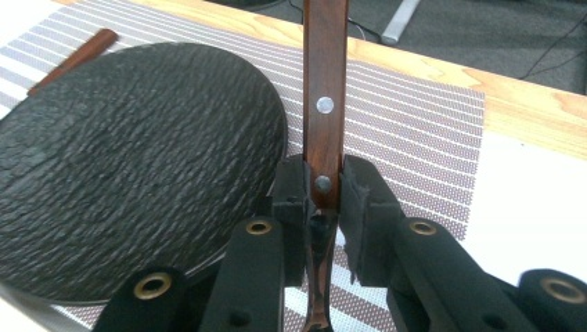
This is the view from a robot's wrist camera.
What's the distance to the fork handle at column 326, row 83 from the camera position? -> Approximately 87 millimeters
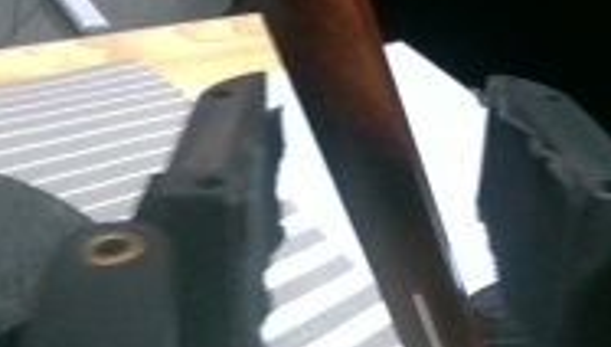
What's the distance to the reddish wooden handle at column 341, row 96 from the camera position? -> Approximately 80 millimeters
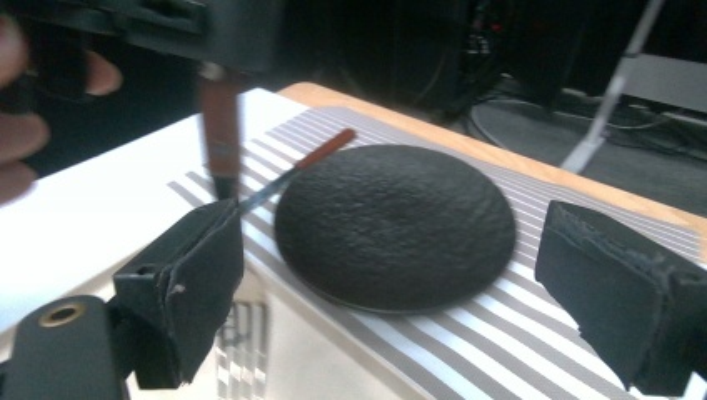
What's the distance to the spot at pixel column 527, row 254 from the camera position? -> Approximately 306 millimeters
